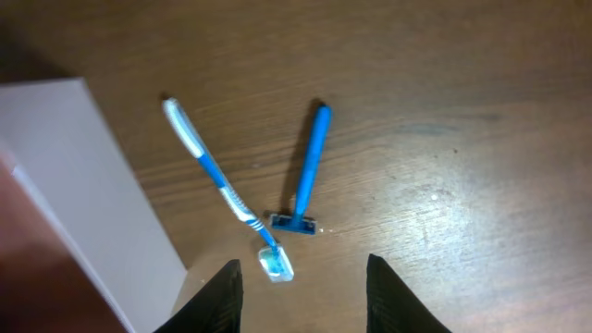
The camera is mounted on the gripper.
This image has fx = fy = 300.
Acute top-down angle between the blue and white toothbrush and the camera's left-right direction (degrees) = 65
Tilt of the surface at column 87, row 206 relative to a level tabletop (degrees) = 88
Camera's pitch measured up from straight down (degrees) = 20
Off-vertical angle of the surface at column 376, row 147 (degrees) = 90
